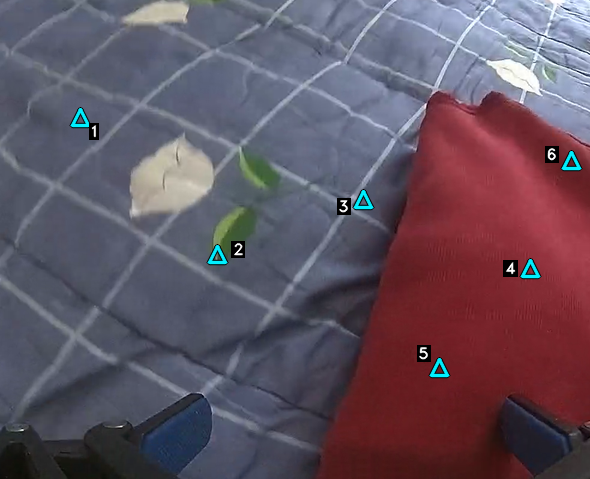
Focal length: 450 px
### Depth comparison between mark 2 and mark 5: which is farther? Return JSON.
{"value": "mark 2"}

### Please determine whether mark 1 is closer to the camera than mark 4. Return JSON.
{"value": false}

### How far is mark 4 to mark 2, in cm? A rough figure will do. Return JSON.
{"value_cm": 15}

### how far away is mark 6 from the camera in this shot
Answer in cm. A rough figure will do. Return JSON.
{"value_cm": 23}

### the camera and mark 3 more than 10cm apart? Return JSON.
{"value": true}

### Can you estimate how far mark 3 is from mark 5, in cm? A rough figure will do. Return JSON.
{"value_cm": 11}

